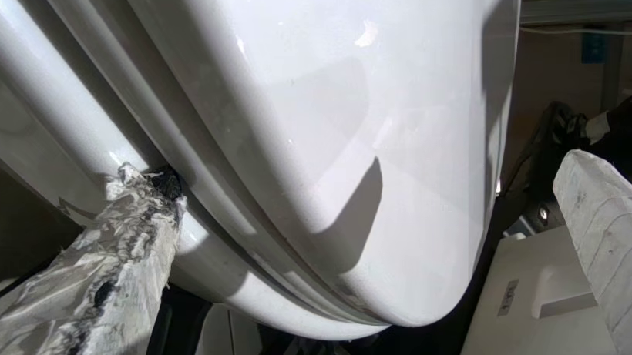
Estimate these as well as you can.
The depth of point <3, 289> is 477mm.
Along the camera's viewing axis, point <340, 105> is 138mm out.
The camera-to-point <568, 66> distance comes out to 1072mm.
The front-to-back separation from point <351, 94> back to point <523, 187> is 395mm.
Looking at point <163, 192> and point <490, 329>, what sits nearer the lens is point <163, 192>.
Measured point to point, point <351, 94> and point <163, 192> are 60mm apart.
